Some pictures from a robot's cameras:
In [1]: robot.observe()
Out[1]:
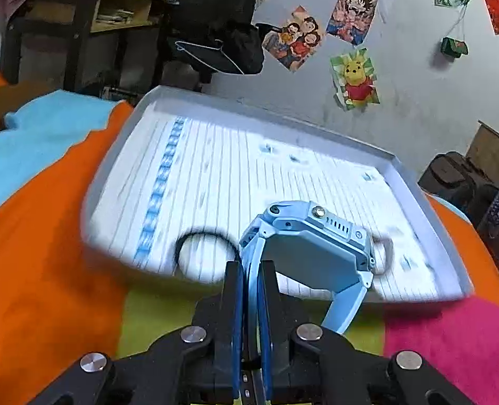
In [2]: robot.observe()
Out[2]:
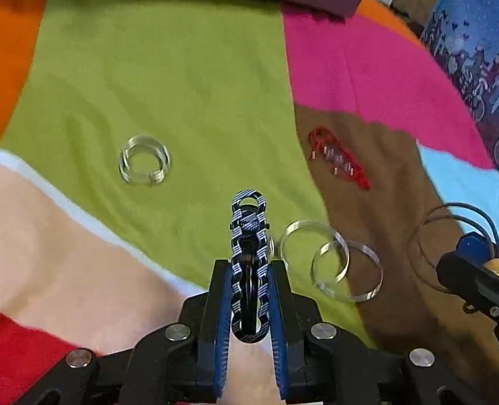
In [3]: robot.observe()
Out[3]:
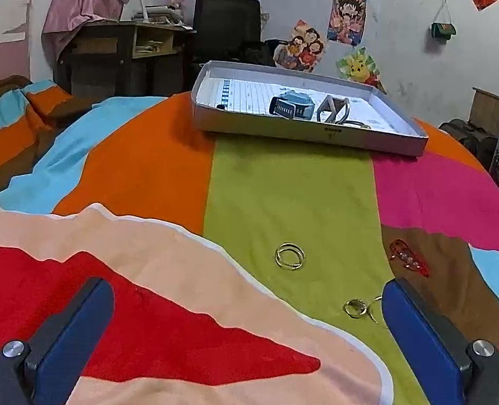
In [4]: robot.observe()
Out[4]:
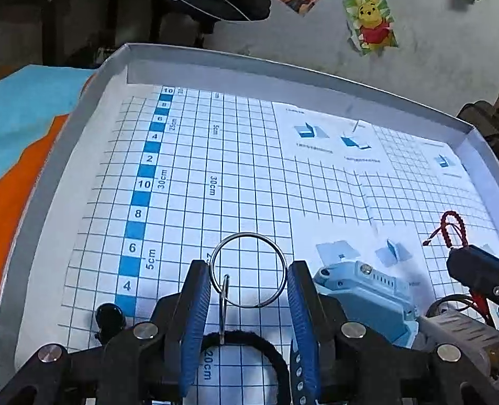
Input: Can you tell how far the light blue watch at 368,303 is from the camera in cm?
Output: 11.6 cm
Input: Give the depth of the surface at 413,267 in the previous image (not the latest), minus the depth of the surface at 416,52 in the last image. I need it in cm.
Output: -133.4 cm
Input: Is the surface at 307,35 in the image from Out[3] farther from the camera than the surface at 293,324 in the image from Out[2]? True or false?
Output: true
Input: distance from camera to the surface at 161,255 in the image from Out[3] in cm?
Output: 26.6 cm
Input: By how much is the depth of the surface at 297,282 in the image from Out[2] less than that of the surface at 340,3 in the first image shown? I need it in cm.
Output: 145.6 cm
